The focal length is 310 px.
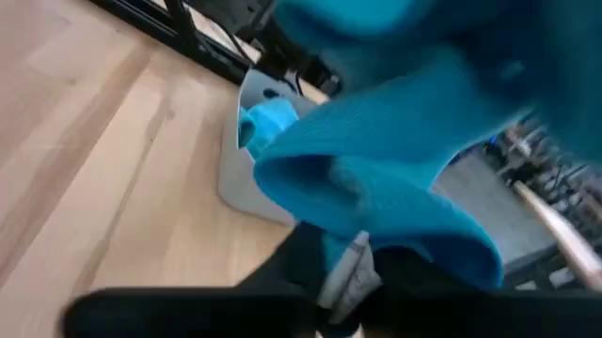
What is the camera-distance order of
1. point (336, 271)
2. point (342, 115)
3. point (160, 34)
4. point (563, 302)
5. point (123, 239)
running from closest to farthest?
point (563, 302), point (336, 271), point (342, 115), point (123, 239), point (160, 34)

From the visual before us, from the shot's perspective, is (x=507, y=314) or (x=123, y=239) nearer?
(x=507, y=314)

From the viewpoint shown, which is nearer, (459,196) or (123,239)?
(123,239)

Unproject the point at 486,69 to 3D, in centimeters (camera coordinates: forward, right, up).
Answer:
(10.0, 6.1, 3.3)

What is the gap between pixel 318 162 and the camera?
0.104 meters

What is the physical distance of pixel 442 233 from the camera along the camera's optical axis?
0.083m

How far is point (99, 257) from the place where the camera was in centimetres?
23.9

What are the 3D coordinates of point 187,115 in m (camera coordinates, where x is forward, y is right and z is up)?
(0.405, -0.155, 0.074)

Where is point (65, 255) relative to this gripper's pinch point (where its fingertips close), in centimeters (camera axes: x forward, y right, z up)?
(11.6, -18.9, -4.6)

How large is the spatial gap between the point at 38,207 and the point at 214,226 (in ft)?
0.485

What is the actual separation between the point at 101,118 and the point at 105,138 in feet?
0.091

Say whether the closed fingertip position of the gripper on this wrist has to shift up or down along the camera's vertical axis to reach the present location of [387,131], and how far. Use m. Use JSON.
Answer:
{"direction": "up", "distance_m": 0.031}

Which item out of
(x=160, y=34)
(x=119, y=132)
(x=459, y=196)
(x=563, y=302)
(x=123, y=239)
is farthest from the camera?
(x=459, y=196)

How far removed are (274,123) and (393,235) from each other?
0.978 feet

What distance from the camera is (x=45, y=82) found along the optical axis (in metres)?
0.302

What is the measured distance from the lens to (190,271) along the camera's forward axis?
0.278 meters

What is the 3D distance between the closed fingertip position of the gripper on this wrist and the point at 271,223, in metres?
0.280

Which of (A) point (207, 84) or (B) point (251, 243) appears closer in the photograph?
(B) point (251, 243)

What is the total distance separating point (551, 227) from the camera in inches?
64.22

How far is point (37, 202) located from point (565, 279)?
2.711 metres

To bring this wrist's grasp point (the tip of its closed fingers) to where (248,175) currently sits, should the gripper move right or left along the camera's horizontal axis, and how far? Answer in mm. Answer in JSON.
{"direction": "left", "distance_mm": 67}

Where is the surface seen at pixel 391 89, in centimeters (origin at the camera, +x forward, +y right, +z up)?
(10.1, 2.9, 2.7)

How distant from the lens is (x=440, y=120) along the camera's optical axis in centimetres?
10.0

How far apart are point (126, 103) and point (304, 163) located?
0.331 meters

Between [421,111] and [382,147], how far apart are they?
18 mm

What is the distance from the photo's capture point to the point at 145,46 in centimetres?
43.7

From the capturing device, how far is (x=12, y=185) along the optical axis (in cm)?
23.2
